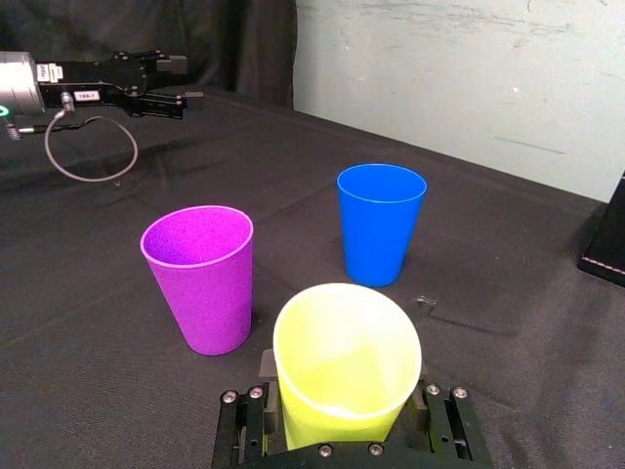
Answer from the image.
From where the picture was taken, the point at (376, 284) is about 30 cm away.
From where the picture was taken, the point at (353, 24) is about 86 cm away.
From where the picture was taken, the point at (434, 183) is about 46 cm away.
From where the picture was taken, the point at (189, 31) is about 81 cm away.
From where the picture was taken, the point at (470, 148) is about 77 cm away.
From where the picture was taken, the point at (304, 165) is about 50 cm away.
